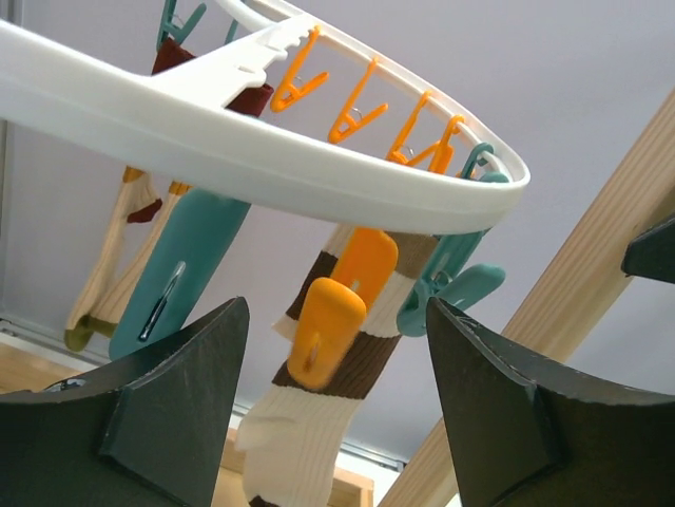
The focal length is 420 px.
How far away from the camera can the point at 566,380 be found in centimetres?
7.6

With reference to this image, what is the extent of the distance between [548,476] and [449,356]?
0.185 feet

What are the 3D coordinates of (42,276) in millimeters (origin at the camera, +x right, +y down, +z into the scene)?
(-414, 22, 570)

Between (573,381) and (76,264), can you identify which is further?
(76,264)

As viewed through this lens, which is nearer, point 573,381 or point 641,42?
point 573,381

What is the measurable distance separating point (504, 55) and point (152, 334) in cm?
45.3

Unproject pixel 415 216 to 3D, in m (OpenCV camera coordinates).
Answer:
(0.019, -0.011, 0.104)

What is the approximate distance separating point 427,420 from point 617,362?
283 millimetres

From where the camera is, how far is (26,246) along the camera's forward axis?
55.1 cm

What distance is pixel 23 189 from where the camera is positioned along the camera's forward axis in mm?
517

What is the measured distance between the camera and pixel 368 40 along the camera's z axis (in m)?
0.426

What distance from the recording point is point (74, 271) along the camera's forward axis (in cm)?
56.8

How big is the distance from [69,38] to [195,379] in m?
0.521

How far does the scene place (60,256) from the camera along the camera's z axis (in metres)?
0.559

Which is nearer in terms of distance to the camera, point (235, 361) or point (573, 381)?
point (573, 381)

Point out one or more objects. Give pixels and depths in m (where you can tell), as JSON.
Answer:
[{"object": "teal peg", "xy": [174, 280], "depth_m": 0.113}, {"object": "hanger", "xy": [265, 148]}, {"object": "orange peg", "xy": [338, 306]}, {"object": "striped sock", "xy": [316, 423]}]

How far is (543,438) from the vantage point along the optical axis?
0.216 ft

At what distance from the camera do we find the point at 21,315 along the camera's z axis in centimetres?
59.0
